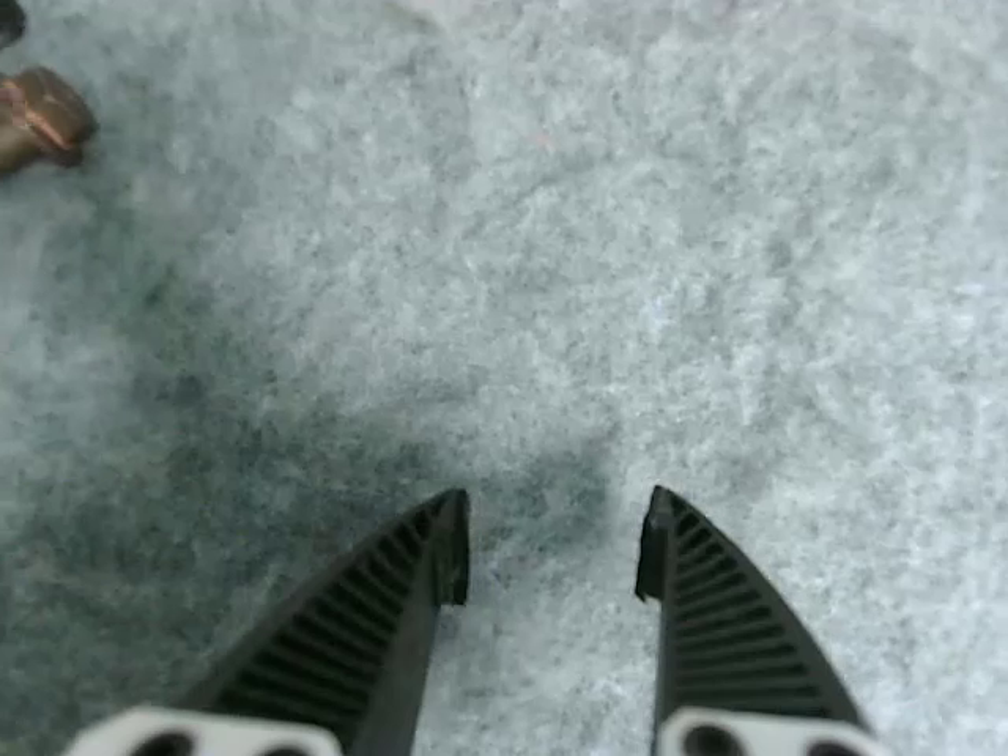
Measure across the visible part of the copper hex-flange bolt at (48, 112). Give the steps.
True size ~ 1.7 cm
Endpoints: (48, 70), (48, 158)
Size in pixels = 158 - 70 = 88 px
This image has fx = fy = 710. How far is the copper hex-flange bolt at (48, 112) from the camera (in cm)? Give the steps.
Depth = focal length * true size / size in pixels = 710 * 1.7 / 88 = 13.7 cm
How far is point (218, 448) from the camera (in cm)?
13.5
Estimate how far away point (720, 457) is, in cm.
13.7
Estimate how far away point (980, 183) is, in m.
0.15
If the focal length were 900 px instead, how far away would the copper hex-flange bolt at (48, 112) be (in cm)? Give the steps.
Depth = focal length * true size / size in pixels = 900 * 1.7 / 88 = 17.4 cm
